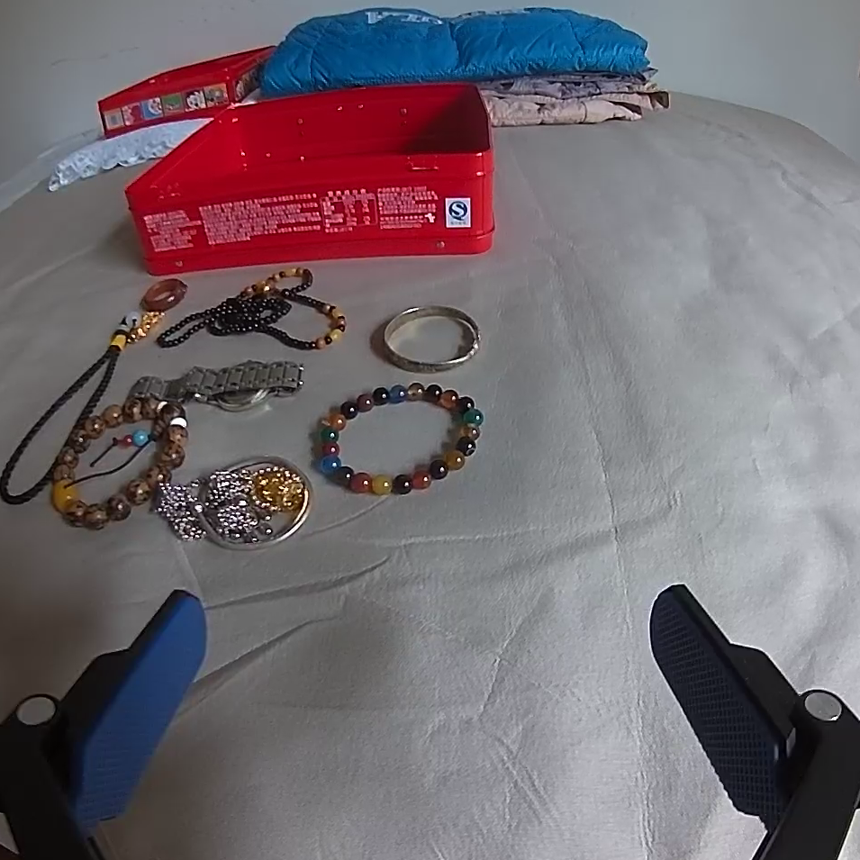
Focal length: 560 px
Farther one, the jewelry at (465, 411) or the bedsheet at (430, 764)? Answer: That would be the jewelry.
